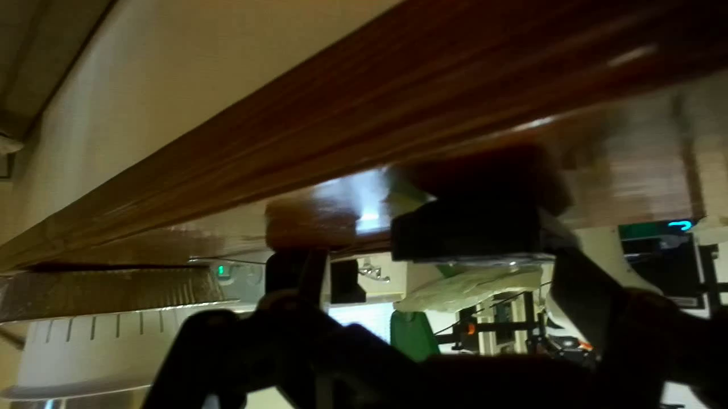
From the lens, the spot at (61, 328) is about 20.3 in away.
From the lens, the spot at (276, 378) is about 4.6 in away.
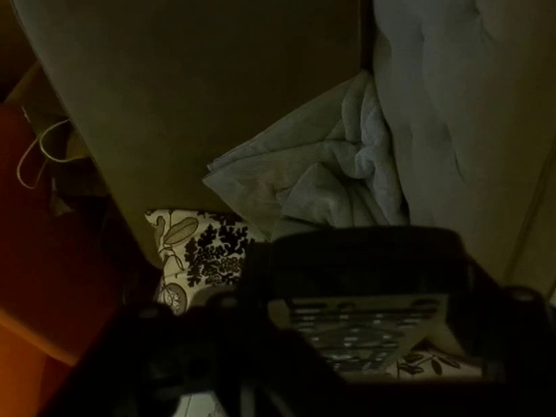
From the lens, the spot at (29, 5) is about 31.0 in away.
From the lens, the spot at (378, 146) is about 32.3 in away.
